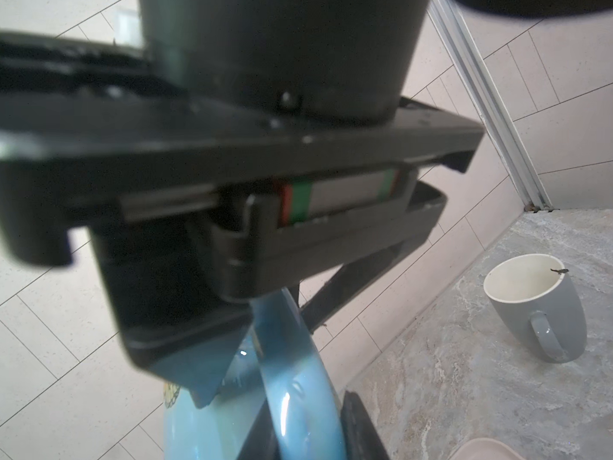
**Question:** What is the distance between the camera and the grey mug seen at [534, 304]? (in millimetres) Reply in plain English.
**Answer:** The grey mug seen at [534, 304] sits 299 millimetres from the camera.

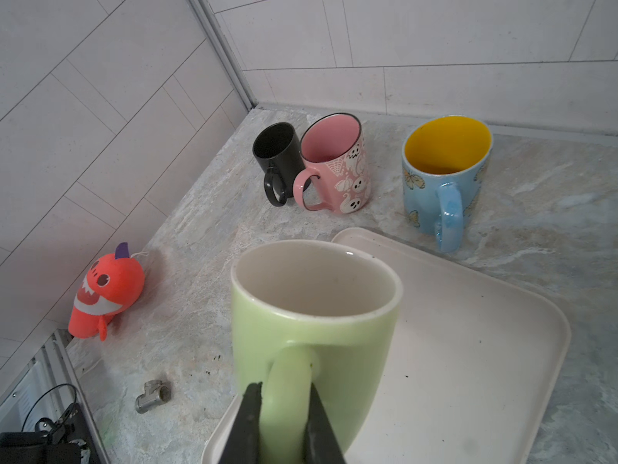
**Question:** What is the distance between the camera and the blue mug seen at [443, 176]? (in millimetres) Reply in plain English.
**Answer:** The blue mug seen at [443, 176] sits 286 millimetres from the camera.

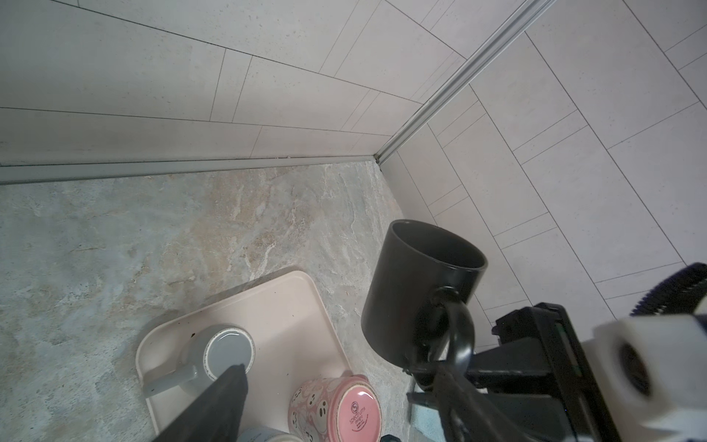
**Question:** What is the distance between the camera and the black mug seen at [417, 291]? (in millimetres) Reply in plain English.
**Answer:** The black mug seen at [417, 291] sits 179 millimetres from the camera.

